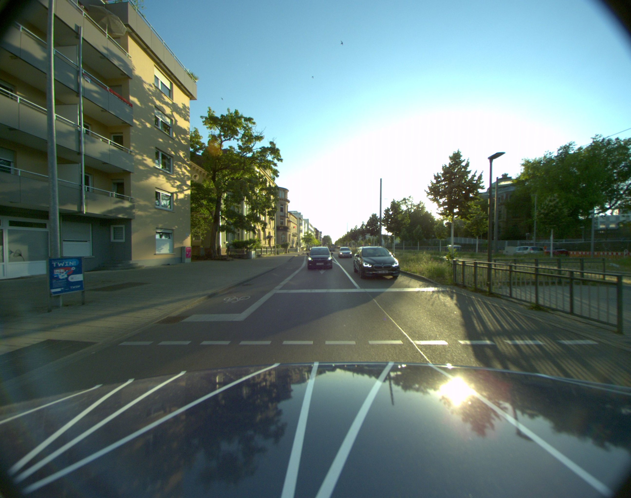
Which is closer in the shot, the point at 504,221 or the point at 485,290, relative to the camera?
the point at 485,290

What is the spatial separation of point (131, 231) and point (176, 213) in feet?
13.6

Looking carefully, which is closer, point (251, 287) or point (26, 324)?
point (26, 324)

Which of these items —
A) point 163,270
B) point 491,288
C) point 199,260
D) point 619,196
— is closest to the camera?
point 491,288

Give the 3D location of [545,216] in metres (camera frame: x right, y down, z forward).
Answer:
(21.12, -3.26, 20.45)

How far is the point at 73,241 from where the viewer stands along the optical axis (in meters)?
11.6

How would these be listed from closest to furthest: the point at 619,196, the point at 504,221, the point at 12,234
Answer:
1. the point at 12,234
2. the point at 619,196
3. the point at 504,221

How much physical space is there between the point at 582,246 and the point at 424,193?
37642mm

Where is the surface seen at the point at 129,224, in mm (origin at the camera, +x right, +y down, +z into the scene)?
(-11181, -1584, 13206)

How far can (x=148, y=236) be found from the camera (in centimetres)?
1450

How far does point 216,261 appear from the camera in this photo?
2114 cm

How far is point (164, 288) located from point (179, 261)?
10.1 meters

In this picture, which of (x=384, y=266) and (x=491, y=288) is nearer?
(x=491, y=288)

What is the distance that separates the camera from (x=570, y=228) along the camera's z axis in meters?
43.2

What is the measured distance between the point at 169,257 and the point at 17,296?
9553 mm

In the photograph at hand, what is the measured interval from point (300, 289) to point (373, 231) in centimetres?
2386

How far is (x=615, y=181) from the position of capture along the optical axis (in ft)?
164

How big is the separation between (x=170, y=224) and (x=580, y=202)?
218 ft

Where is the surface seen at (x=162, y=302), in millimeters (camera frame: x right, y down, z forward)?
(-4623, 1526, 6620)

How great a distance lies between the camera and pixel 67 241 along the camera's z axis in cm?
1130

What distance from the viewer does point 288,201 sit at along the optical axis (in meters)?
57.9

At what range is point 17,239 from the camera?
958 centimetres

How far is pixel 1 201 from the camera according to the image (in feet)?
25.9
